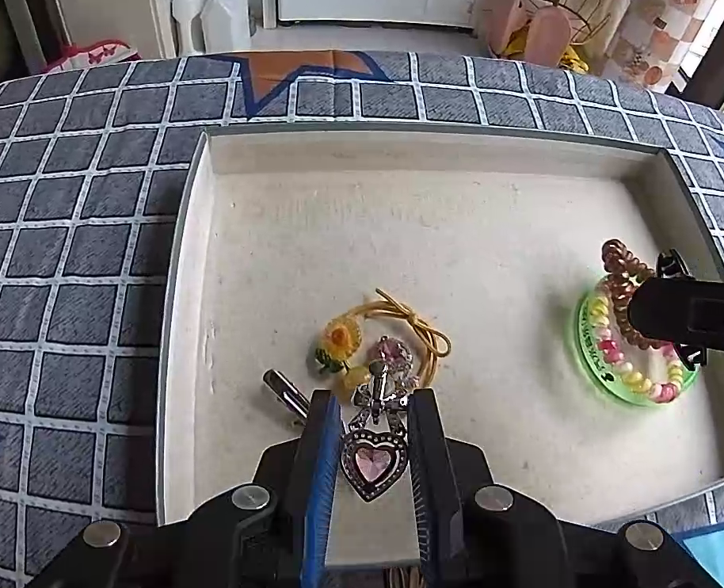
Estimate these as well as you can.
Tell me the distance between the point at (313, 82) and the point at (118, 34). I need it in m. Roughly is fine. Just the number.
=> 0.90
I want to know how far the point at (129, 348) is from the camera. I need it in m. Roughly is fine. Just the number.
=> 0.22
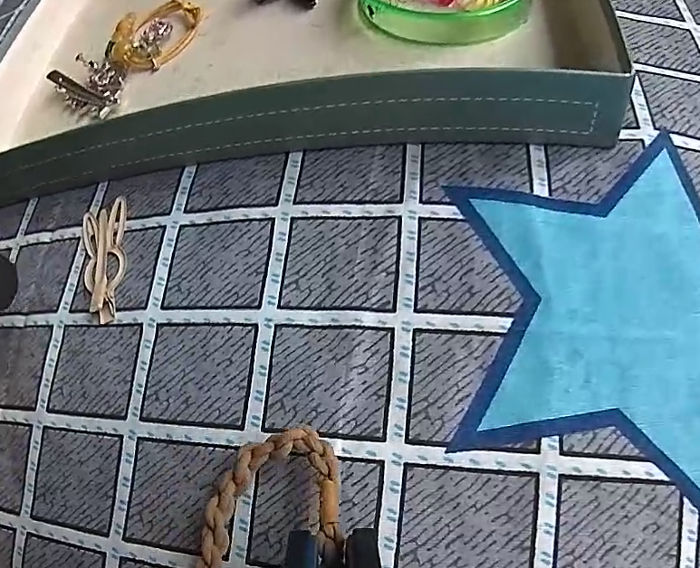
Tell me the distance between the point at (179, 95) and the point at (67, 321). I need it in m. Roughly is fine. Just the number.
=> 0.11
I want to know how far the point at (219, 497) is from the camera. I need it in m. Roughly is fine. Just the number.
=> 0.15
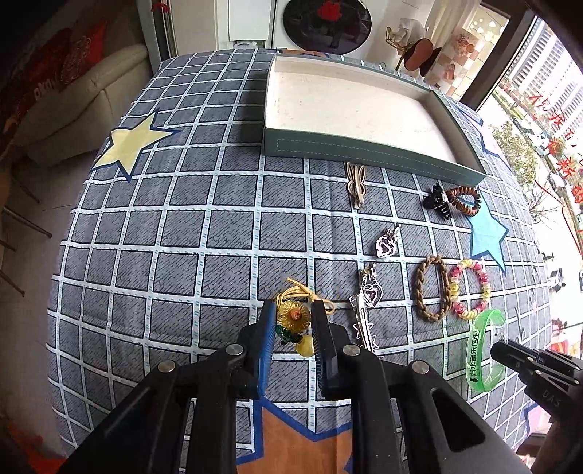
Tell me the distance between the point at (389, 200) and the point at (243, 236). I need it in m. Roughly is fine. Just the number.
=> 0.15
I want to know how far the point at (229, 352) is from the camera. I need it in m. Roughly is fine. Just the number.
=> 0.07
